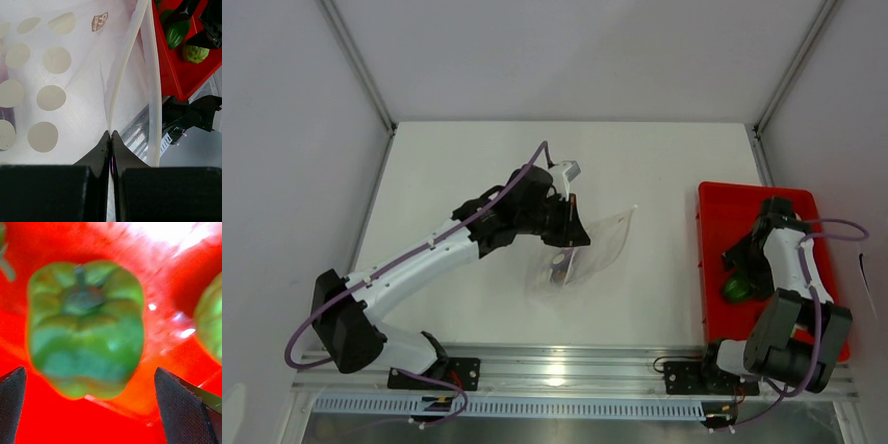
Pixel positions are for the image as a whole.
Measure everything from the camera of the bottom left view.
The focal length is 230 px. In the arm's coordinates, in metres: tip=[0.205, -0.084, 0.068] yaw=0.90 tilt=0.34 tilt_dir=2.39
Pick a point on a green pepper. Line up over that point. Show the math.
Green pepper: at (84, 325)
Going straight down, the gripper lands at: (88, 380)
Offset right in the image: about -0.001 m
Offset up in the image: about 0.040 m
Image right, in the arm's axes = (cos(yaw), sin(yaw)) = (cos(0.90), sin(0.90)) = (0.622, 0.783)
Image up, in the arm's axes = (-sin(yaw), cos(yaw)) = (-0.783, 0.622)
Move = offset right * image right + offset up * image up = -0.001 * (0.622, 0.783) + 0.040 * (-0.783, 0.622) = (-0.032, 0.024) m
New position = tip + move = (0.205, -0.084) + (-0.032, 0.024) = (0.173, -0.060) m
Distance to move = sqrt((-0.032)^2 + 0.024^2) = 0.040 m
Lined up before the move (within 0.02 m)? 0.040 >= 0.02, so no
